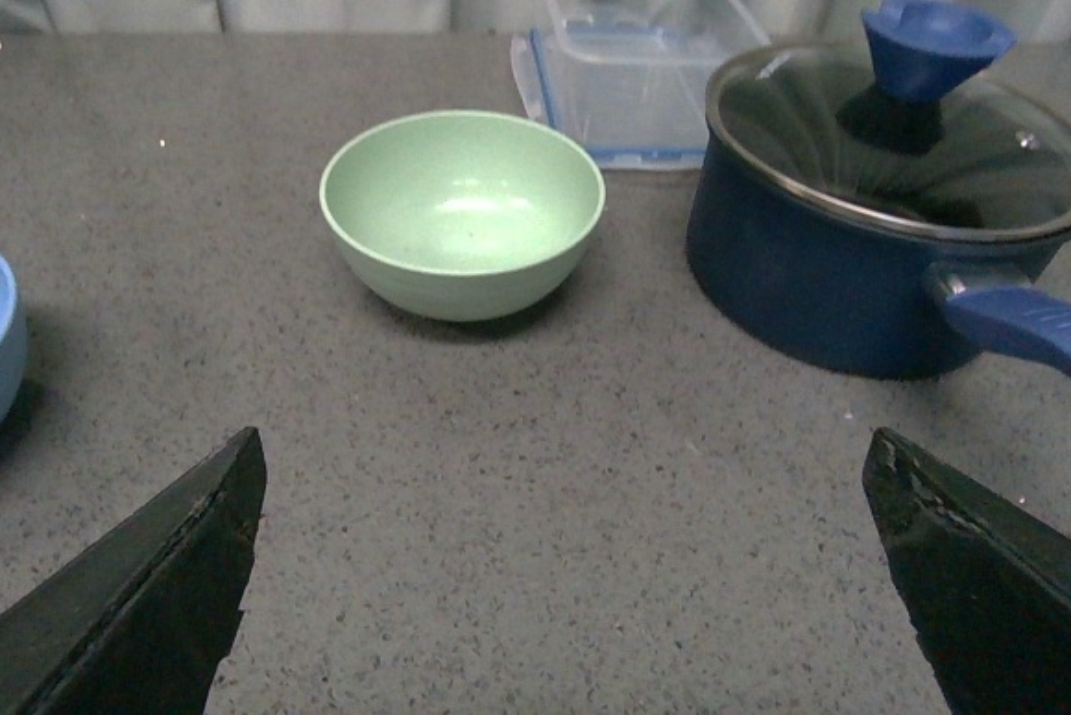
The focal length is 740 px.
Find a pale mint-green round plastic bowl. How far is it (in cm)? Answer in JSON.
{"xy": [460, 211], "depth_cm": 40.7}
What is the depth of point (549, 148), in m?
0.388
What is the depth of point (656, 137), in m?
0.481
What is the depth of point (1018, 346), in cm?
26.0
